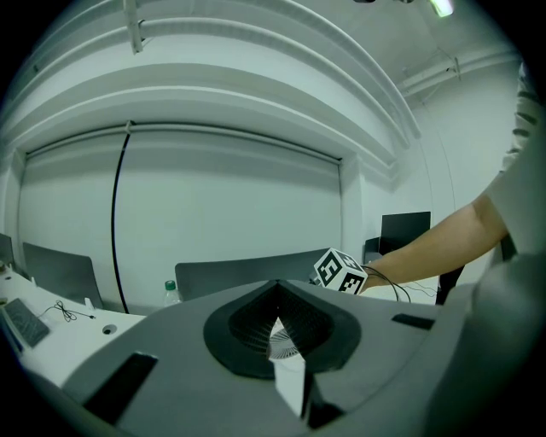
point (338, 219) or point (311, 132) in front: Point (311, 132).
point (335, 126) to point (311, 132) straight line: 34.0 centimeters.
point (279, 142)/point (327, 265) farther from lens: Point (279, 142).
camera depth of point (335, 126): 91.9 centimeters.
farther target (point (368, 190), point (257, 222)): Point (368, 190).
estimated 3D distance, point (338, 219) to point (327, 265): 102.3 centimeters.
